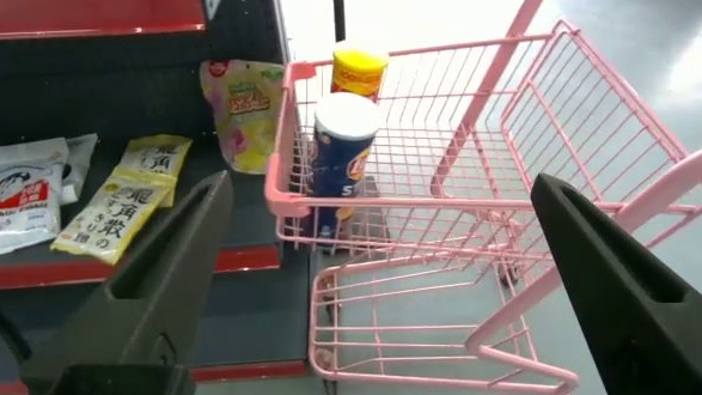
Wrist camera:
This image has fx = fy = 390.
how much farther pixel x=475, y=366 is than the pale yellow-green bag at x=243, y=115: 30.7 centimeters
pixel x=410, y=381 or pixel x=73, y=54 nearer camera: pixel x=73, y=54
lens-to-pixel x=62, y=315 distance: 98.3 centimeters
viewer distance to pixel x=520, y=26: 63.8 centimeters
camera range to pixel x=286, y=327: 96.0 centimeters
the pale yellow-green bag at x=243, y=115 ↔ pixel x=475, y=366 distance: 82.8 centimeters
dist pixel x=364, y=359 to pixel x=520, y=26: 82.1 centimeters
